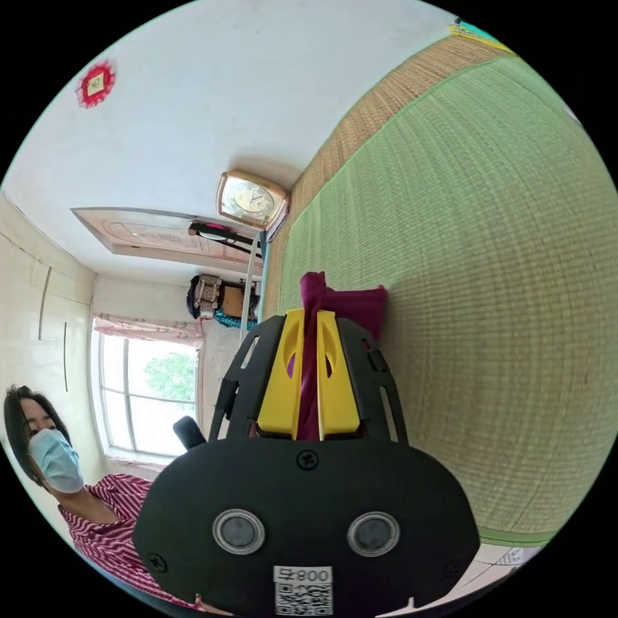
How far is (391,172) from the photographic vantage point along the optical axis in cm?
31.1

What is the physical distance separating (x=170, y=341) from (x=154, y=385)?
1.007 meters

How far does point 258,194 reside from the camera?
0.886 m

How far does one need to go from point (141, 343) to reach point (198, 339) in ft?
3.827

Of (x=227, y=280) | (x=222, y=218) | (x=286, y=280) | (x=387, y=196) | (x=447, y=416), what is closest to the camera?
(x=447, y=416)

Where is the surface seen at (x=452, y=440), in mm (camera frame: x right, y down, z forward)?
(177, 159, 152)

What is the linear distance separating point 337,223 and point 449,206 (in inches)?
12.42

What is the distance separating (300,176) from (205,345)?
9.729 ft

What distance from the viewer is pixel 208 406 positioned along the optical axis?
2.783 metres

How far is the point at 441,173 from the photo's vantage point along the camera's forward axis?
21.1 centimetres

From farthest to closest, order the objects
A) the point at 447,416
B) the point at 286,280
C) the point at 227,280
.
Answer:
the point at 227,280 > the point at 286,280 > the point at 447,416

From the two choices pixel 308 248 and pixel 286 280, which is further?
pixel 286 280

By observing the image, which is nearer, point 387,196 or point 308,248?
point 387,196

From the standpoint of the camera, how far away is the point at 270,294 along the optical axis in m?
1.006

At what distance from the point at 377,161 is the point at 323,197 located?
0.838 ft

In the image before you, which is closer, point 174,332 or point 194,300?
point 194,300

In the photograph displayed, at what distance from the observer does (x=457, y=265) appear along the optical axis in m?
0.198

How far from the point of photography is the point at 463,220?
0.188 metres

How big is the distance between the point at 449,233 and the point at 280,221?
91.2 cm

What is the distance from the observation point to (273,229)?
106.5 centimetres

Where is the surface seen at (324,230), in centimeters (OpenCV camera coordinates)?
(4.8, -24.1, 54.4)

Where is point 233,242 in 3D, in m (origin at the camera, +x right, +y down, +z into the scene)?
(-0.588, -0.518, 1.340)

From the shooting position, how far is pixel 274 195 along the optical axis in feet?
2.884
